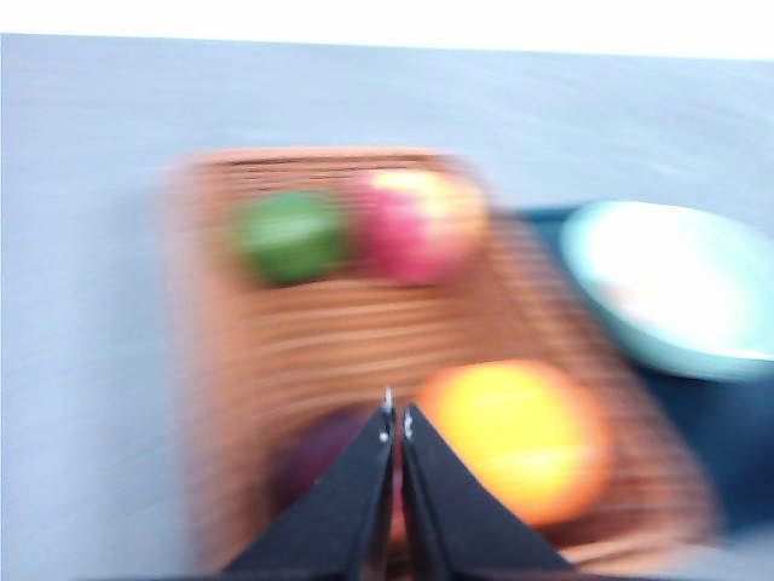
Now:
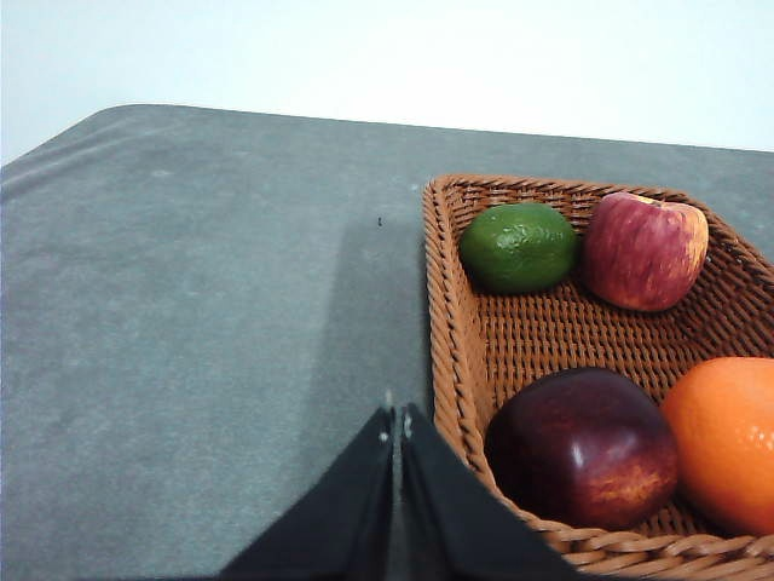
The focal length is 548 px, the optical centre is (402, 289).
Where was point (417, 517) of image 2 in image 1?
on the gripper
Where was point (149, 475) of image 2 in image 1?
out of view
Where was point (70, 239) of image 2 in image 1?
out of view
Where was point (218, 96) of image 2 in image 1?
out of view
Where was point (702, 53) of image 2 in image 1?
out of view
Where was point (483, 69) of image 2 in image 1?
out of view
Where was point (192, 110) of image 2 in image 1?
out of view
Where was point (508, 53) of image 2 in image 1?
out of view
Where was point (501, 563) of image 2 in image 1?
on the gripper
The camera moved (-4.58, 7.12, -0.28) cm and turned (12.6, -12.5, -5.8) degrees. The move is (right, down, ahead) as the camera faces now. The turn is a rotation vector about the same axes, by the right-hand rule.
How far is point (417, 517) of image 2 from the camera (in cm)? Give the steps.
Match in image 1: it moves with the camera, so can't triangulate
Estimated depth ≈ 9.2 cm
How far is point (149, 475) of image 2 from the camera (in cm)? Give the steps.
Match in image 1: out of view, so can't triangulate
Estimated depth ≈ 24.1 cm
